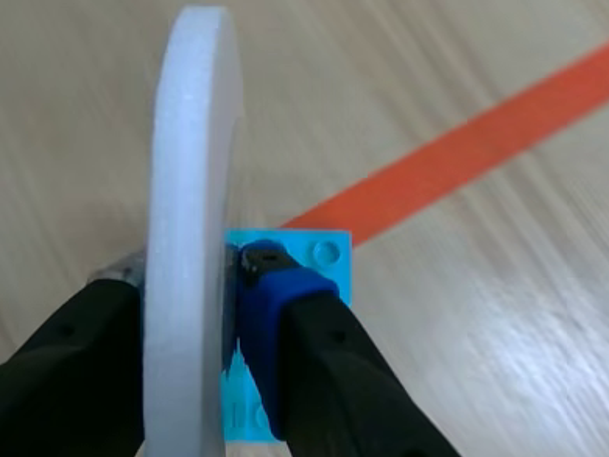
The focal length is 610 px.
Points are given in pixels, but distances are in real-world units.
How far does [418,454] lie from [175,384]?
3.1 centimetres

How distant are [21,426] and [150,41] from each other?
19.7cm

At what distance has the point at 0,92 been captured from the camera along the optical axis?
234 mm

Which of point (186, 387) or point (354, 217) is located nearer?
point (186, 387)

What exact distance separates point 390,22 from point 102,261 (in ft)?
0.471

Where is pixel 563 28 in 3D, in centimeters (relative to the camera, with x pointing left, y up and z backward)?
(-10.0, 7.8, -24.3)

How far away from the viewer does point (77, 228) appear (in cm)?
22.2

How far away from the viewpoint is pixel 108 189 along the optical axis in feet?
0.740

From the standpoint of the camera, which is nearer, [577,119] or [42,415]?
[42,415]

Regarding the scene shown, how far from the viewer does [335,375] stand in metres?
0.080

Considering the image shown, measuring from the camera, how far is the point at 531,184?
0.228 meters

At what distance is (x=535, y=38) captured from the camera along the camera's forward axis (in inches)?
9.51

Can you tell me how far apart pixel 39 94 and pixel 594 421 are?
0.773 ft

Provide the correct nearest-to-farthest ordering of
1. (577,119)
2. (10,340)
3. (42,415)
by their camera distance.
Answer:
(42,415)
(10,340)
(577,119)

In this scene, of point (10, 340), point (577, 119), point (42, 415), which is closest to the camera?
point (42, 415)

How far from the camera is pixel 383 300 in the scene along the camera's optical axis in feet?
0.713

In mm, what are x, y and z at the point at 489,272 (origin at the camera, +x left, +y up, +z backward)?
(-66, -16, -220)

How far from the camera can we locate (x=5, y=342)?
0.212m

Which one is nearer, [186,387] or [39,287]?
[186,387]

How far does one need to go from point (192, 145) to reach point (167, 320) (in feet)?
0.079

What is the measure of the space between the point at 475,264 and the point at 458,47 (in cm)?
8.5

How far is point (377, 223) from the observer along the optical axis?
224 millimetres

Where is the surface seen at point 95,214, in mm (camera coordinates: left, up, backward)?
(78, 5, -223)
